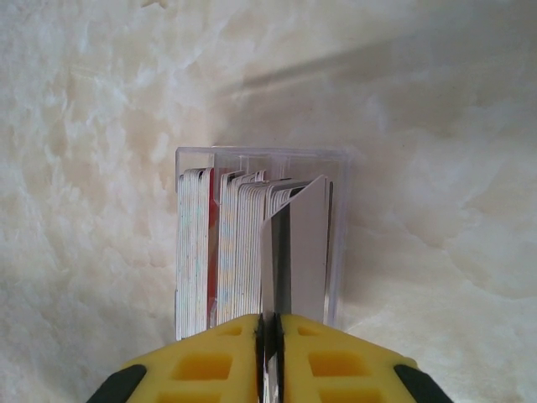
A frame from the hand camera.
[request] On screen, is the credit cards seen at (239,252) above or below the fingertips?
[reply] above
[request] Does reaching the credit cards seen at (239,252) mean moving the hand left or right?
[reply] left
